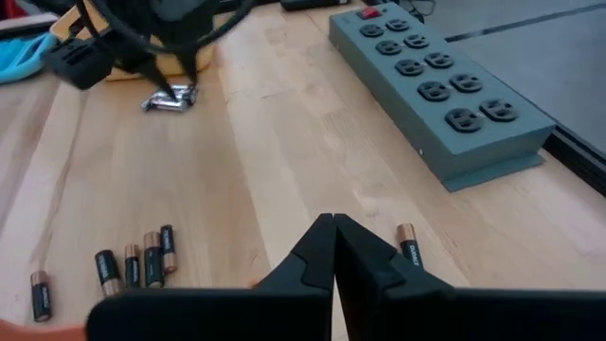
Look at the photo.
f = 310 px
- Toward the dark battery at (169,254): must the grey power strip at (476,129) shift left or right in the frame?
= left
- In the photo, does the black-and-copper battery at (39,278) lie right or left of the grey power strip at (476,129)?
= left
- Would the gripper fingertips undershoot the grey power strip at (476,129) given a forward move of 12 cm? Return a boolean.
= True
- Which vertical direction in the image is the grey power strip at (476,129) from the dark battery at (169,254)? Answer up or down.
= up
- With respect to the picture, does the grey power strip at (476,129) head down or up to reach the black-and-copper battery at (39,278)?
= down
